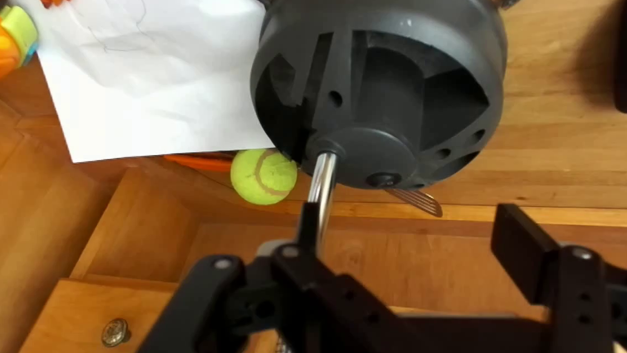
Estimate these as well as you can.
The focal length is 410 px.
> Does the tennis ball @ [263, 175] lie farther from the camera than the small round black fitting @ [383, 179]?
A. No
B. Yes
B
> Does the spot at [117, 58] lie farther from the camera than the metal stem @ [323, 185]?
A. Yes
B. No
A
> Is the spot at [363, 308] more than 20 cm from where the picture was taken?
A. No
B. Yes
A
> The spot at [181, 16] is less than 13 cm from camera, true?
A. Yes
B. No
B
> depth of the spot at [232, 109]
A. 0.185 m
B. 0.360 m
B
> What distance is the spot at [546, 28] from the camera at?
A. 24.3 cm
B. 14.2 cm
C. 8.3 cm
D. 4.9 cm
A
